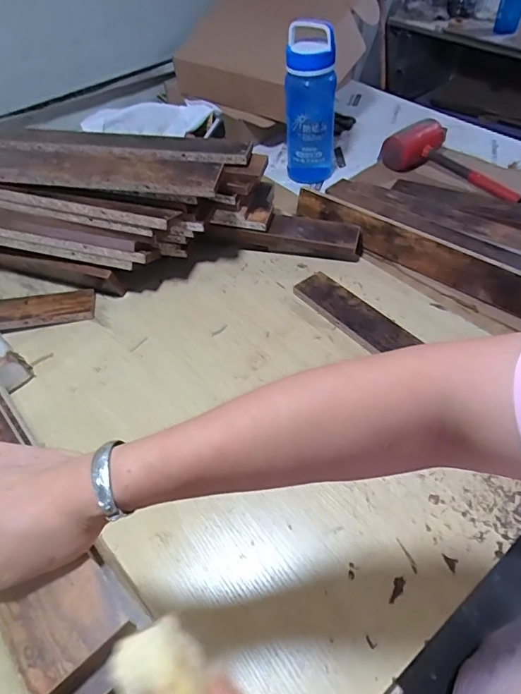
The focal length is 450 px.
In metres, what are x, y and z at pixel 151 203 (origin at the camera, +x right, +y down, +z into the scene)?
(-0.173, -0.227, 0.717)

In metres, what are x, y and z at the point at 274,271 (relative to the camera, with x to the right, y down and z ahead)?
(0.025, -0.136, 0.811)

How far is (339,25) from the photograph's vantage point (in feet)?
3.818

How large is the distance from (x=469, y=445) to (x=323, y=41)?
35.06 inches

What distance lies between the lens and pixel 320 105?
3.057 ft

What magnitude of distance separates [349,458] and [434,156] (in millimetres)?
961

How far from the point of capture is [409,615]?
0.445m

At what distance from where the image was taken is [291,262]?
0.828 metres

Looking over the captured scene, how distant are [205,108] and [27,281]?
0.532m

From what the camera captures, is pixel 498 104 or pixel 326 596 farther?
pixel 498 104

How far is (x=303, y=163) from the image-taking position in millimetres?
1001

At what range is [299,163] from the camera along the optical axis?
1.008 metres

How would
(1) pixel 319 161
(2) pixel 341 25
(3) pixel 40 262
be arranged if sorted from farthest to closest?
(2) pixel 341 25 → (1) pixel 319 161 → (3) pixel 40 262

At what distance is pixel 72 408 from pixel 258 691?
41.3 centimetres

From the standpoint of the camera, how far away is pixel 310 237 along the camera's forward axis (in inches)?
31.09

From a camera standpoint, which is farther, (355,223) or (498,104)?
(498,104)

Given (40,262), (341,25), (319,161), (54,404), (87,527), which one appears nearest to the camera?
(87,527)

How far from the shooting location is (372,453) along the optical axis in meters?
0.261

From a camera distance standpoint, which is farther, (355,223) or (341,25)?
(341,25)

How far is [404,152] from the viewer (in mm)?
1006

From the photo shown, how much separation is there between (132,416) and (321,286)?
1.178ft

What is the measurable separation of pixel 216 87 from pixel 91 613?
1.154 meters

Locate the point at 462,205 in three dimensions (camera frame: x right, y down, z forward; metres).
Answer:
(0.401, -0.281, 0.898)
